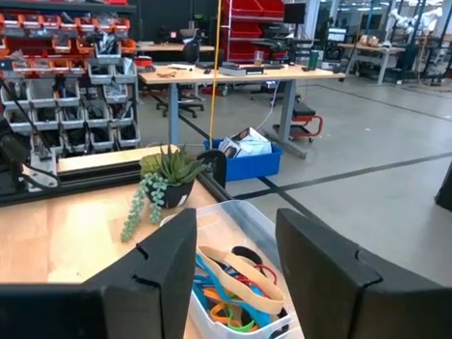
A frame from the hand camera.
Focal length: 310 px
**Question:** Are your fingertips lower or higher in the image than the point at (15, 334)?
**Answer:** higher

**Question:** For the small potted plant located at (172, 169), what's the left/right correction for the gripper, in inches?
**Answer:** left: 2.7

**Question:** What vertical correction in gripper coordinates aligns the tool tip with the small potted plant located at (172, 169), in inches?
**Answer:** down: 5.4

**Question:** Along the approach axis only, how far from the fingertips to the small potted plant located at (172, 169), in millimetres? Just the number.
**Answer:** 403

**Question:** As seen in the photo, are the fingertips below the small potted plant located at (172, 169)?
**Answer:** yes

